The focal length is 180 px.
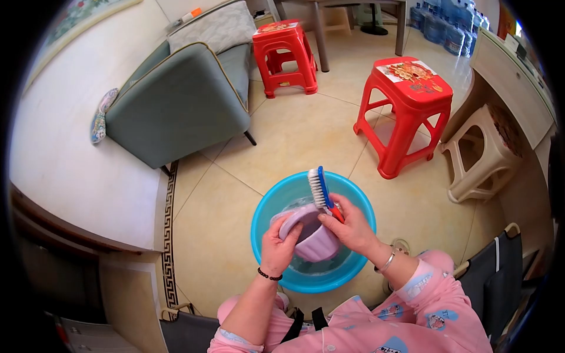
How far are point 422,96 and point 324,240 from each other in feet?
1.853

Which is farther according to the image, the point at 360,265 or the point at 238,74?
the point at 238,74

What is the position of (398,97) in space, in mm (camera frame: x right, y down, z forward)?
(396, -284, 505)

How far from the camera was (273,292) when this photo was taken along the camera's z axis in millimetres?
301

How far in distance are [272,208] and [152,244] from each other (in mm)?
960

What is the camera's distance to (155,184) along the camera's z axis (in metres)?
1.044

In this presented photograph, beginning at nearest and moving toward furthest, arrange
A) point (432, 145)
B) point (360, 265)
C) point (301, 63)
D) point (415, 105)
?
point (360, 265), point (415, 105), point (432, 145), point (301, 63)

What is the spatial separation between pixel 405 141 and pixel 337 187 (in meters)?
0.375

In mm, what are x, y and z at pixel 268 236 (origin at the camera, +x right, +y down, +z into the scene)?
(-32, 108, 321)

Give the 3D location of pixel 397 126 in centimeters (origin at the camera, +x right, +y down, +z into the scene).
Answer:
(42.4, -19.7, 57.8)

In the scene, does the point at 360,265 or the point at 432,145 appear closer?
the point at 360,265

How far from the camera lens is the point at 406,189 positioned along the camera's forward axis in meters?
0.758

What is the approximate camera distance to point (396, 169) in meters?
0.761

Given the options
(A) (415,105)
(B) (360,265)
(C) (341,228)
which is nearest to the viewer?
(C) (341,228)

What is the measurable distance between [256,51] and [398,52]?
131.3cm

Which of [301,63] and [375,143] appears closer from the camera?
[375,143]

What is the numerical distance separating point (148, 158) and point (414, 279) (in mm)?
1361

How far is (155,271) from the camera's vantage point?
3.001ft

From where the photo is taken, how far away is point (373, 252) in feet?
0.885

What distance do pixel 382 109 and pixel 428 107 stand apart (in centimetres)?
57.6

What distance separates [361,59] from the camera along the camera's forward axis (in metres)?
1.365

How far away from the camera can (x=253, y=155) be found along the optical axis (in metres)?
1.059

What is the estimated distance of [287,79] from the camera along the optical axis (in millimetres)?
1097
